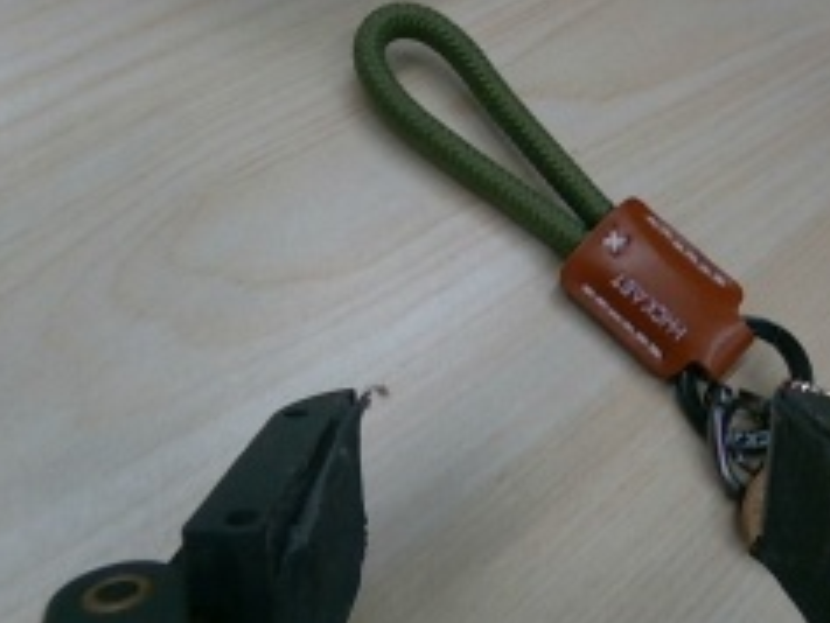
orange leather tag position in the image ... <649, 292>
